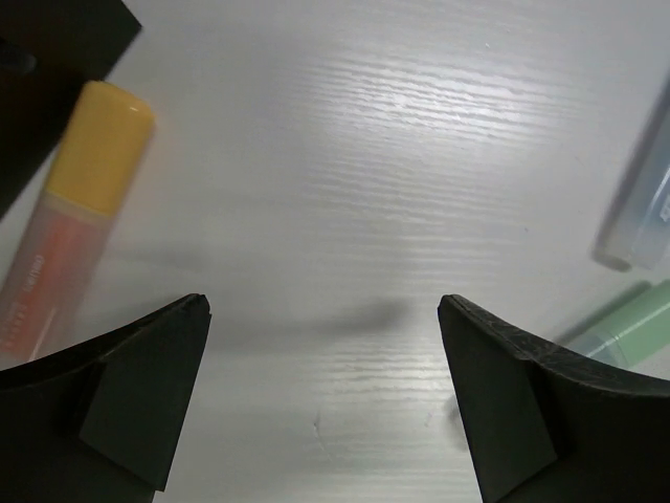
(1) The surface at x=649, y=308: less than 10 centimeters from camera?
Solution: no
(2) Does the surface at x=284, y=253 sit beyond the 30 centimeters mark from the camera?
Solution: no
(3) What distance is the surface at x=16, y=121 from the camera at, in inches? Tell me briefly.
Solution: The surface at x=16, y=121 lies at roughly 5 inches from the camera.
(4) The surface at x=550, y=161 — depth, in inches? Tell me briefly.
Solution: The surface at x=550, y=161 is at a depth of 7 inches.
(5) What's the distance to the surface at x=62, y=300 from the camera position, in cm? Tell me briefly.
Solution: Seen from the camera, the surface at x=62, y=300 lies at a depth of 15 centimeters.
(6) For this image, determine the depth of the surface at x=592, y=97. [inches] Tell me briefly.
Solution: The distance between the lens and the surface at x=592, y=97 is 7 inches.
